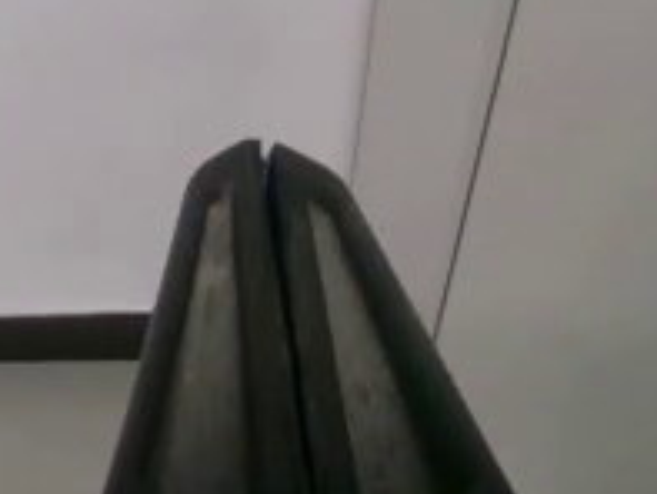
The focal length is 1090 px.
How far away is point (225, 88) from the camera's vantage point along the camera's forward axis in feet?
2.69

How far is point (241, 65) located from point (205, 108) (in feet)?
0.16

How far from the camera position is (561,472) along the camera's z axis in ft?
2.63

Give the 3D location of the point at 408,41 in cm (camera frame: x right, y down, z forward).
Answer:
(4.6, -12.6, 68.4)

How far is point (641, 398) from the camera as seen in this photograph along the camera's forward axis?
0.74m

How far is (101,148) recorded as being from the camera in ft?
2.76

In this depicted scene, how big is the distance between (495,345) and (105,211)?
364 mm

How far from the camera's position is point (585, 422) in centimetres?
75.7

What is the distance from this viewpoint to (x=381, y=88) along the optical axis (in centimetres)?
76.4

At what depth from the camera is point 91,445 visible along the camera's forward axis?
37.14 inches

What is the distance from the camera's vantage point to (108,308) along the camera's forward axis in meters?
0.97

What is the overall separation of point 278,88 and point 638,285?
308mm

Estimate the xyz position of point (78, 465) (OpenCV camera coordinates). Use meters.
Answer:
(-0.220, 0.191, 0.936)

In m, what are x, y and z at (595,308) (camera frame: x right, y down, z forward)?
(0.153, 0.036, 0.669)

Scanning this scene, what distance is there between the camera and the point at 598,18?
20.26 inches
